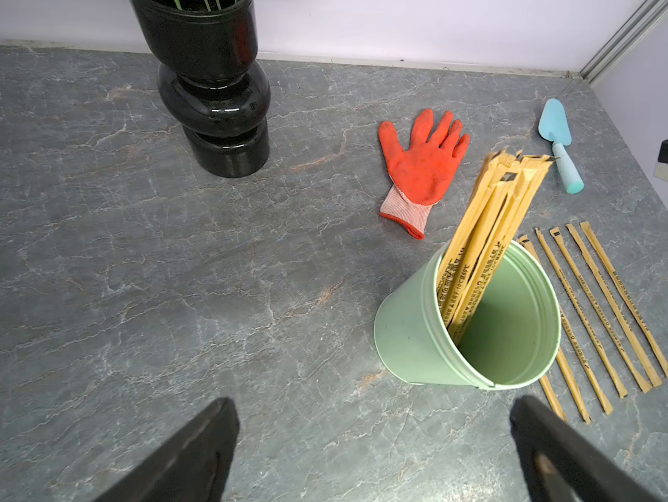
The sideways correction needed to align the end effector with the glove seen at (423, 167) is 3 in right.
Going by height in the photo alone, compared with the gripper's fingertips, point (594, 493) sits lower.
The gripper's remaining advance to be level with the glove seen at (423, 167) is 15 in.
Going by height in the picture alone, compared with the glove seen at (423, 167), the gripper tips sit lower.
